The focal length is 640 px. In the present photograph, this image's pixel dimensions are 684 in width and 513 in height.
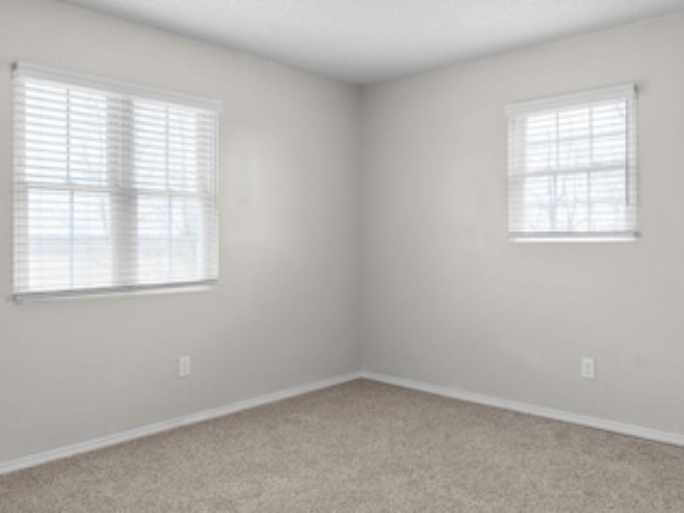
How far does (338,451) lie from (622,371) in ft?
5.87

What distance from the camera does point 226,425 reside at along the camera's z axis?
4110mm

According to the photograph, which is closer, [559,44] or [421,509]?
[421,509]

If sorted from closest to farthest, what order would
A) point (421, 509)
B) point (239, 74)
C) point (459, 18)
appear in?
point (421, 509) → point (459, 18) → point (239, 74)

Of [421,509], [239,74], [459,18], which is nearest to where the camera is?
[421,509]

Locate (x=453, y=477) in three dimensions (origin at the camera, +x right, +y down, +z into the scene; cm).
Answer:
(55, 108, 320)

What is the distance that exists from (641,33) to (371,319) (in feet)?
9.38

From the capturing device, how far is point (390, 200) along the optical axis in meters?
5.13

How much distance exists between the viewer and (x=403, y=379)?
201 inches

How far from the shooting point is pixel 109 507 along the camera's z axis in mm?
2866

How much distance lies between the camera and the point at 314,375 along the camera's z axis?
504 cm

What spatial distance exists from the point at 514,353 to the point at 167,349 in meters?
2.30

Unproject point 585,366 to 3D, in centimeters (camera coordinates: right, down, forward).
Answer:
(154, 69, 407)

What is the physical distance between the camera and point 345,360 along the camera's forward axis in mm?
5286

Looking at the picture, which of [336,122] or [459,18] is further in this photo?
[336,122]

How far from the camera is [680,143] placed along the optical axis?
3632mm

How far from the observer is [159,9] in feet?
11.9

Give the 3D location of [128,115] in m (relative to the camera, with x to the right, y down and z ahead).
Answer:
(-1.27, -0.84, 3.83)

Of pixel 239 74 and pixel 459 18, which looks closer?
pixel 459 18

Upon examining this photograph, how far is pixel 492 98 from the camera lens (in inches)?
177

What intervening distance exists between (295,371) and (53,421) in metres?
1.82

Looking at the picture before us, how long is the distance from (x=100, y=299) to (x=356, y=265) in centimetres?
222

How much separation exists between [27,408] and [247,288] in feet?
5.26
